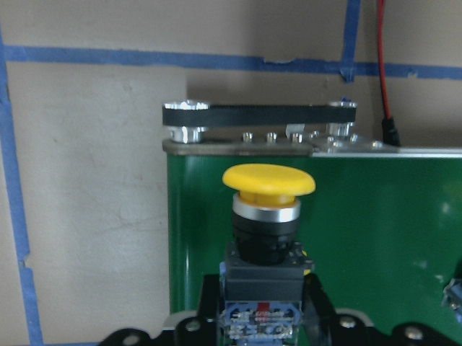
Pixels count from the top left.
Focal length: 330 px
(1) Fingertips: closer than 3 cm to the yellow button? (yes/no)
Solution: No
